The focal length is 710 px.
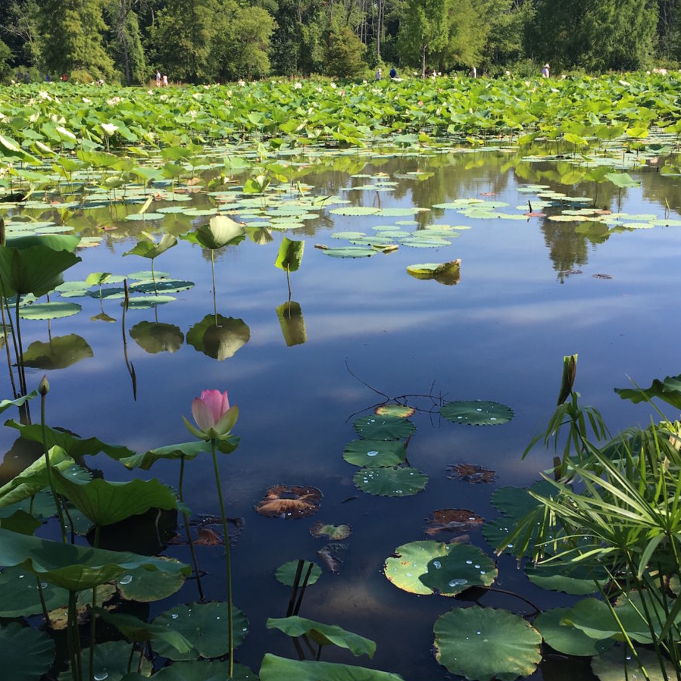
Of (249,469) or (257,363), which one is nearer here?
(249,469)

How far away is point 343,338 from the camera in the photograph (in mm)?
2465

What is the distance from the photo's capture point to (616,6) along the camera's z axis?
27.5 metres

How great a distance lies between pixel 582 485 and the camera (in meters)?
1.54

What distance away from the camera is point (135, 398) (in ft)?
6.64

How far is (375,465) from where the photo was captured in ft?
5.29

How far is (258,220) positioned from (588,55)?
2759 centimetres

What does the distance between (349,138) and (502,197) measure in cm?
370

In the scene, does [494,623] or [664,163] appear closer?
[494,623]

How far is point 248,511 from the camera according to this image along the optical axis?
1.47 m

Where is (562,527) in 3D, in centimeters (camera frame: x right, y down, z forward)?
(32, 27, 102)

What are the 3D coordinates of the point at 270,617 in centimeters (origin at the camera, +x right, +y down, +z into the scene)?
(-12, 46, 116)

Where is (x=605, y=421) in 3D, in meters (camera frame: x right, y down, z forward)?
(0.67, 0.20, 1.78)

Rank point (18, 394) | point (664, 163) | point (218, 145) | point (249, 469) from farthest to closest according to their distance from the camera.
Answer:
point (218, 145) > point (664, 163) > point (18, 394) > point (249, 469)

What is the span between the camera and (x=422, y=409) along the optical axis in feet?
6.21

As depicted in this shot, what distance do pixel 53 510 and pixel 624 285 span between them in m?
2.44

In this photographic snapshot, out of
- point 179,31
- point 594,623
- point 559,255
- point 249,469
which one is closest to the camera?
point 594,623

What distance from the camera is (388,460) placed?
1629 millimetres

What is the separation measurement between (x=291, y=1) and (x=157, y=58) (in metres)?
8.85

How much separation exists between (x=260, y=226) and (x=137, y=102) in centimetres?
711

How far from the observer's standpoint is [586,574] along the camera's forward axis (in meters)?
1.25

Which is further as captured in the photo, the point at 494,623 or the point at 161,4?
the point at 161,4

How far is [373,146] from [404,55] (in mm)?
22545
